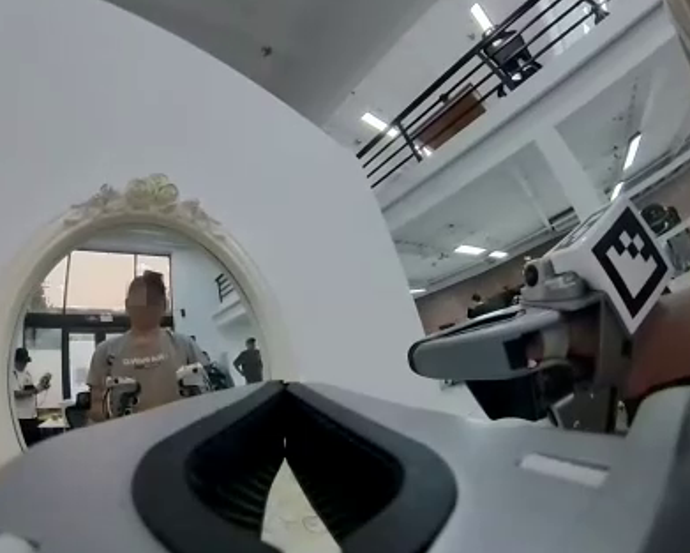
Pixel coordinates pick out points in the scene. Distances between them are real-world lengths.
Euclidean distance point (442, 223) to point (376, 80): 9 feet
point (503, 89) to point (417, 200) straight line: 6 feet
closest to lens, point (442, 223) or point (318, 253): point (318, 253)
